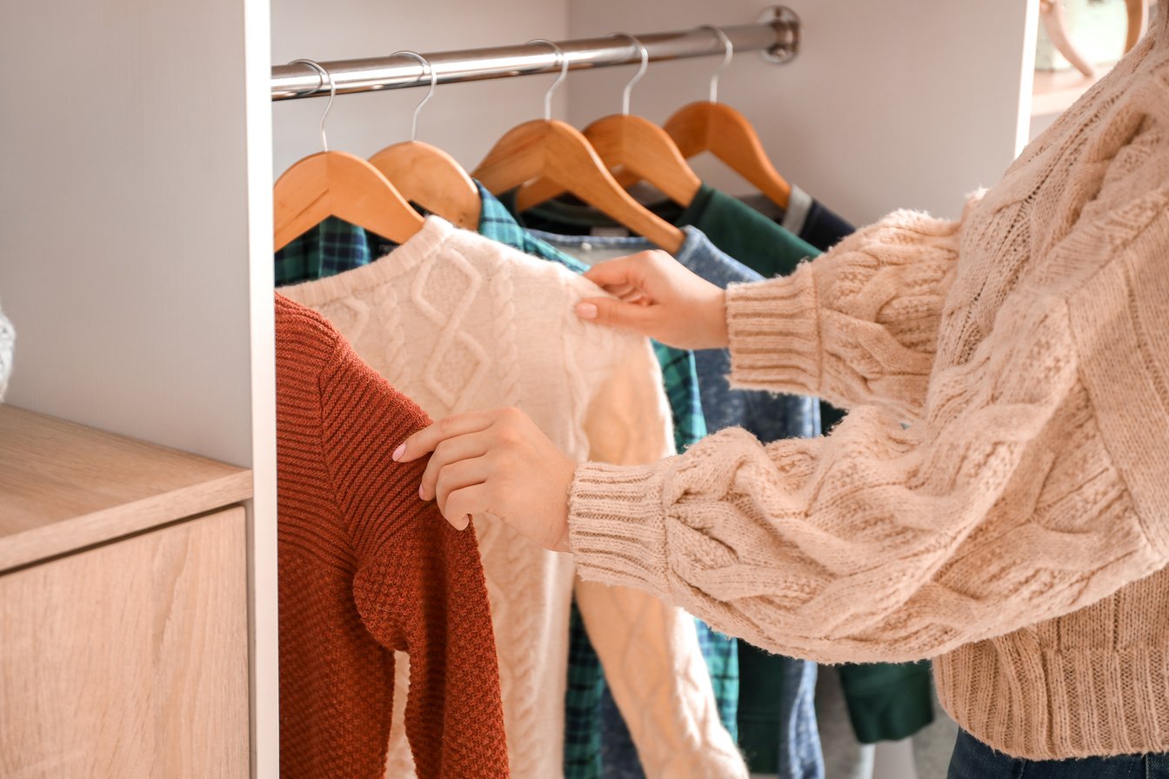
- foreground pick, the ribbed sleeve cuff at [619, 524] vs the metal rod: ribbed sleeve cuff
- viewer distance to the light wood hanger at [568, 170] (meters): 1.6
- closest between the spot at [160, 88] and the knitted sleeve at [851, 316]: spot at [160, 88]
